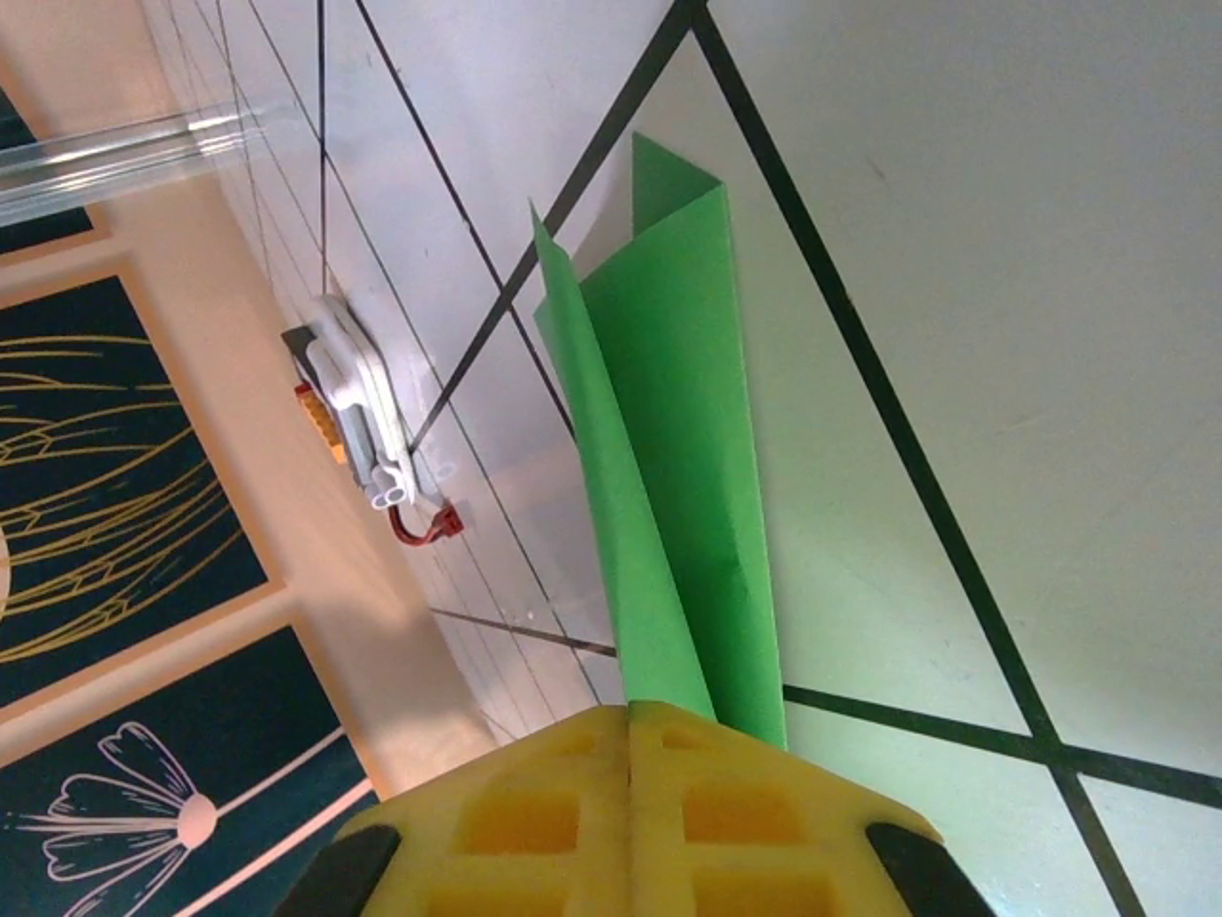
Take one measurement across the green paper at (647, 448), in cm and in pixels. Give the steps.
Real size: about 2.8 cm
Edges: (581, 456), (752, 436)
Apparent size = sqrt((752 - 581)^2 + (456 - 436)^2) = 172 px
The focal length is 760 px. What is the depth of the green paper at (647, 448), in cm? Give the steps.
Depth = focal length * real size / apparent size = 760 * 2.8 / 172 = 12.4 cm
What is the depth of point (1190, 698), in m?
0.07
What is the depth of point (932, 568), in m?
0.10
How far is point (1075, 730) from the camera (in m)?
0.09
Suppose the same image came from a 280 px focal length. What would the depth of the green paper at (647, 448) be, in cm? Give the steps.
Depth = focal length * real size / apparent size = 280 * 2.8 / 172 = 4.6 cm
